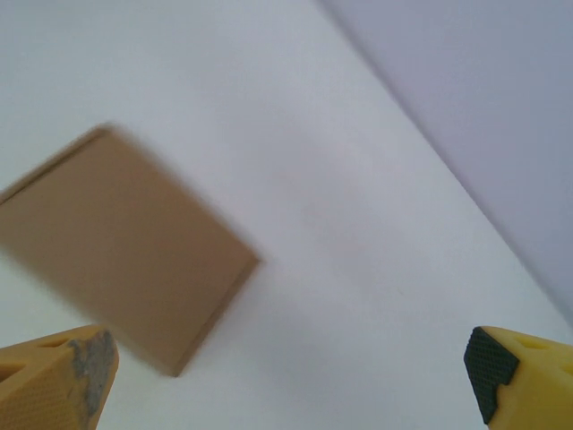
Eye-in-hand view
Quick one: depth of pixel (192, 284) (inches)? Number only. 11.0
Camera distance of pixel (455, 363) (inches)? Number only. 15.9
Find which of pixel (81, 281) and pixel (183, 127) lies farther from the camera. pixel (183, 127)
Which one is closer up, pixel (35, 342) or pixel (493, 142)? pixel (35, 342)
